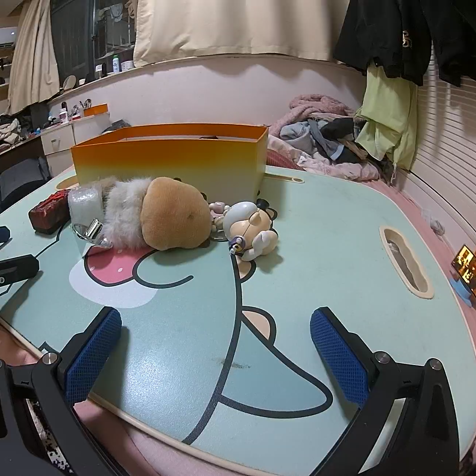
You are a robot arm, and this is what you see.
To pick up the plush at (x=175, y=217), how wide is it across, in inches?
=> 2.2 in
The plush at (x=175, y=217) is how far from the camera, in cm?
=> 16.5 cm
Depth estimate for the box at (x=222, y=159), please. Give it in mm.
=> 208 mm
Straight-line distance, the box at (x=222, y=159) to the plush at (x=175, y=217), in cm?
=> 8.4 cm
